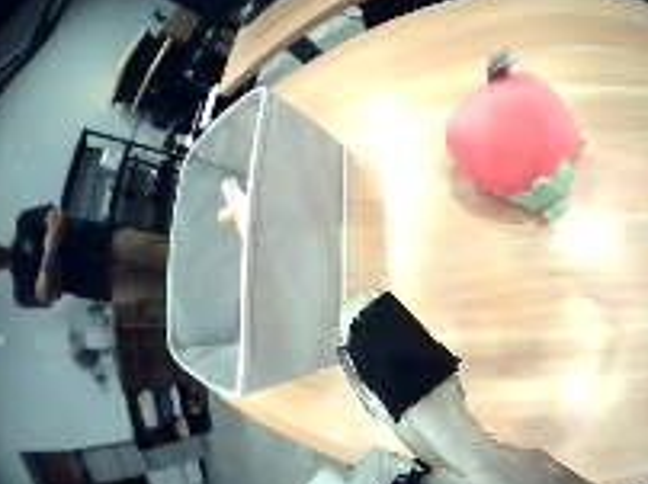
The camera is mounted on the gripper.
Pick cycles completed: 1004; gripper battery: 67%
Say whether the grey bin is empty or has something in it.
The grey bin has a small white and yellowish item in it.
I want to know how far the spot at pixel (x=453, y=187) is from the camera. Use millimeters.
257
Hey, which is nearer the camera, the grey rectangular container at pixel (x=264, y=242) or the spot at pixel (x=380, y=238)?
grey rectangular container at pixel (x=264, y=242)
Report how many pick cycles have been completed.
1004 pick cycles
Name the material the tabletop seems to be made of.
Light wood
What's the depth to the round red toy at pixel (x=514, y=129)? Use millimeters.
145
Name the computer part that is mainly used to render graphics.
The GPU (graphics processing unit)
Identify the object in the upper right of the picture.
It is a round red toy with a green part at one end.
